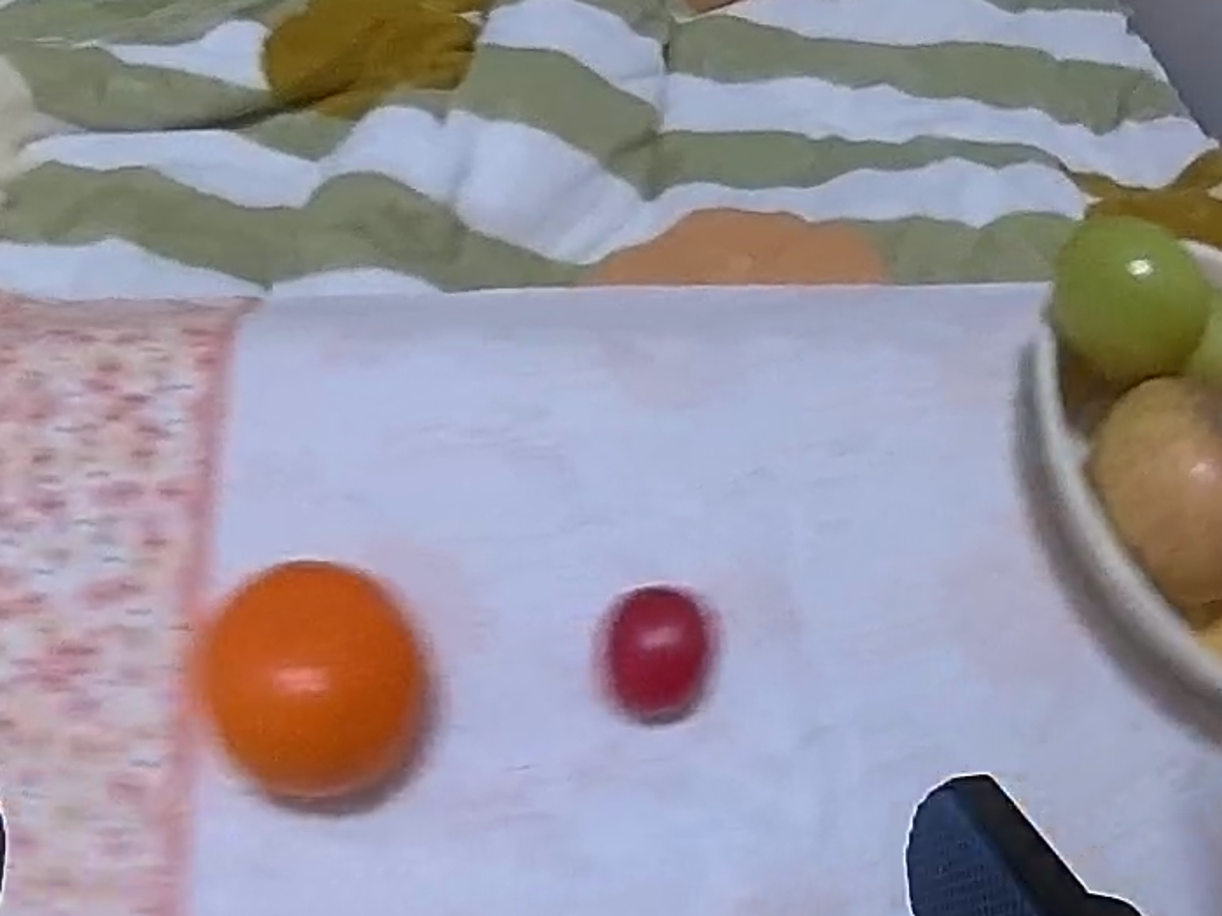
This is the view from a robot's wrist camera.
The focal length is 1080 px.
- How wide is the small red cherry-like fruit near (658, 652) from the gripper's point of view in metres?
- 0.032 m
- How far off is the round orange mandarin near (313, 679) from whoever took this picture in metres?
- 0.243 m
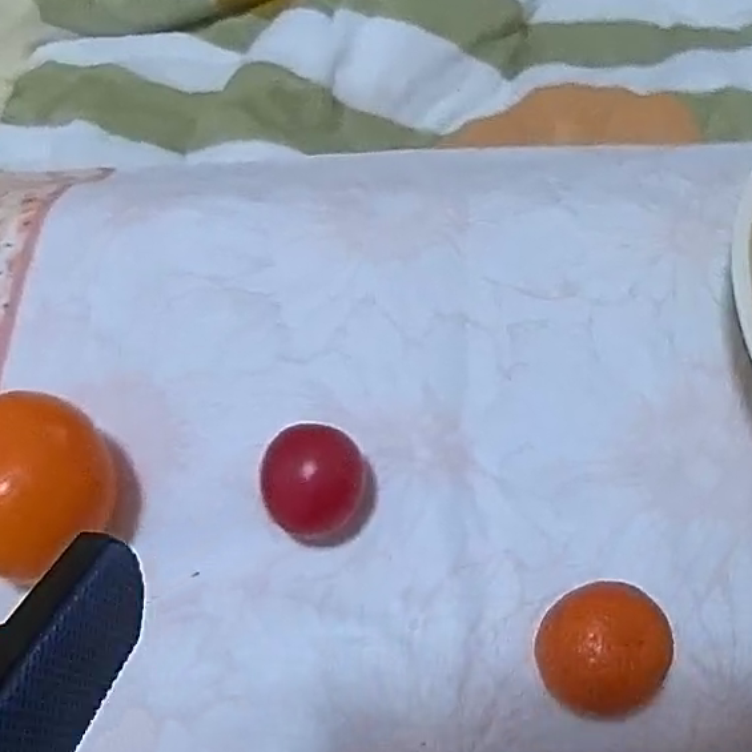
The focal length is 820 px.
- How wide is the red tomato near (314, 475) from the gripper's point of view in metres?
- 0.033 m
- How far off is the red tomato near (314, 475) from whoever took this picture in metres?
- 0.224 m
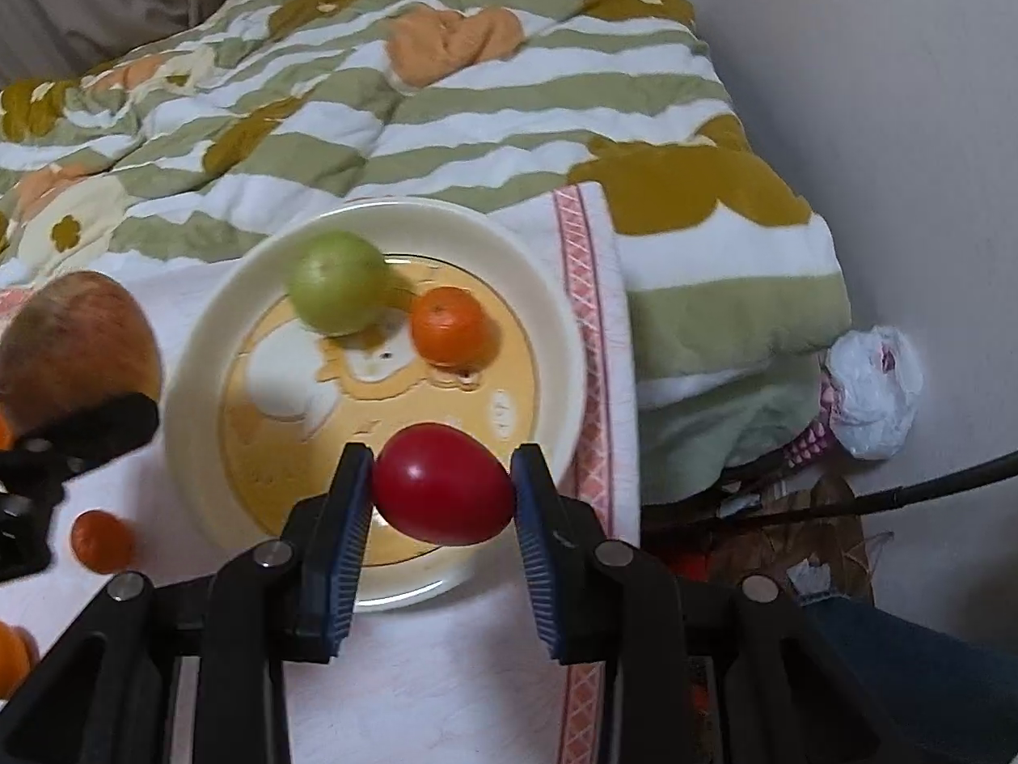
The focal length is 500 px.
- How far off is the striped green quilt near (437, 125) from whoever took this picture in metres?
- 0.633 m
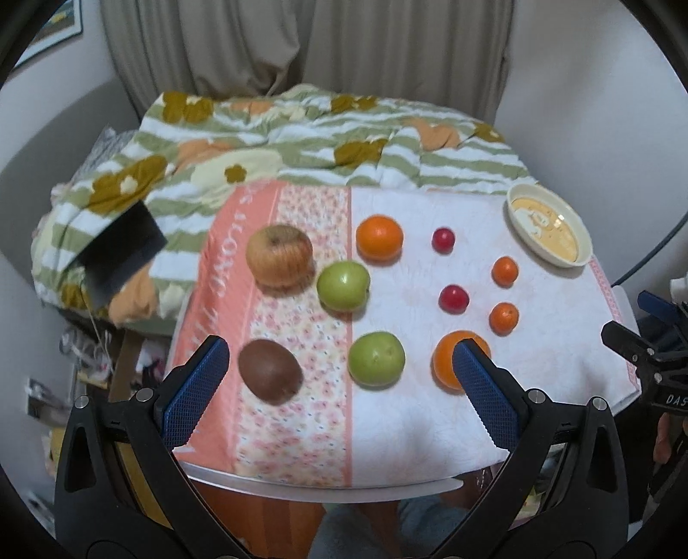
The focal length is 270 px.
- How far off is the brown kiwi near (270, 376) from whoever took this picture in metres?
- 0.205 m
